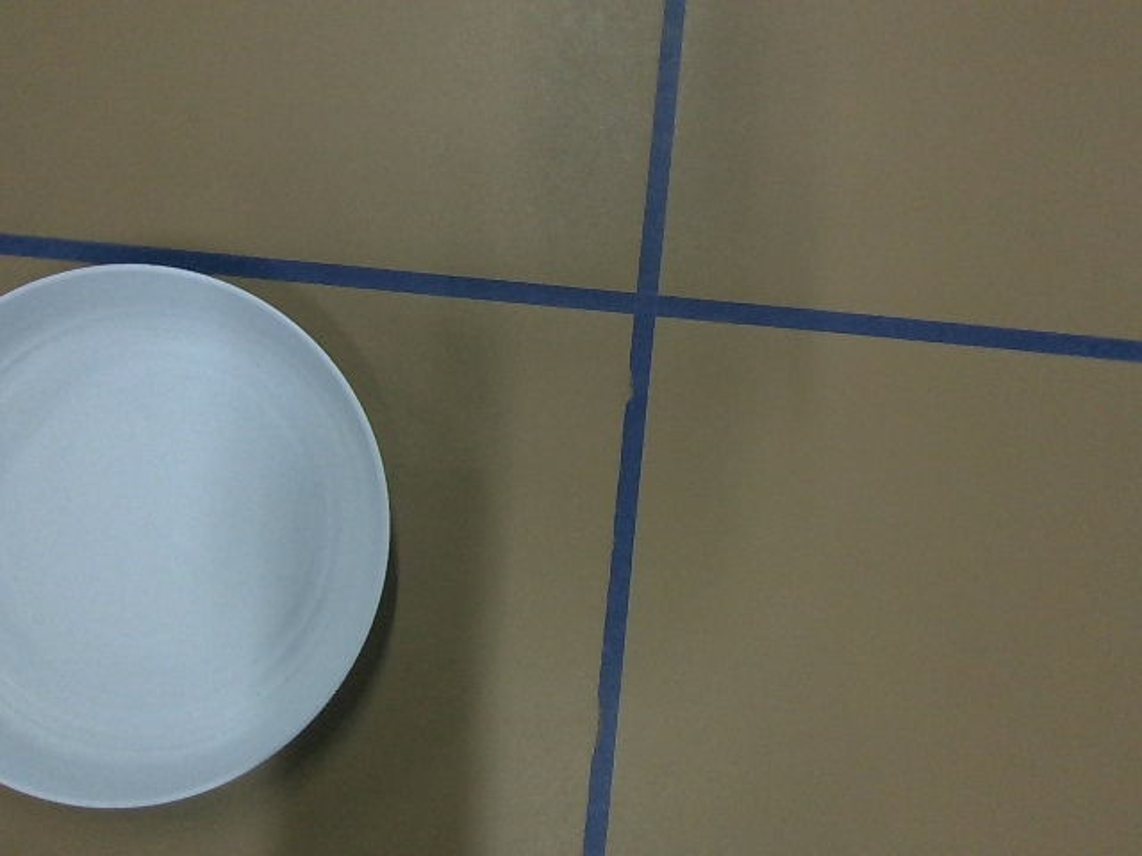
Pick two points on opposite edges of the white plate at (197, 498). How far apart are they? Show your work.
Physical span ~ 21.8 cm
Edge pixels: (194, 275), (194, 792)
Span in the image = 792 - 275 = 517 px
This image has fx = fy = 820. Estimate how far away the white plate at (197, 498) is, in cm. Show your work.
Depth = focal length * physical span / span in the image = 820 * 21.8 / 517 = 34.6 cm
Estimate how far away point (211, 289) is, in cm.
35.8
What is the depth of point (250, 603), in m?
0.366
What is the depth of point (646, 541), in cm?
37.7
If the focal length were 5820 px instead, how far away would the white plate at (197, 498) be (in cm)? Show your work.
Depth = focal length * physical span / span in the image = 5820 * 21.8 / 517 = 245.4 cm
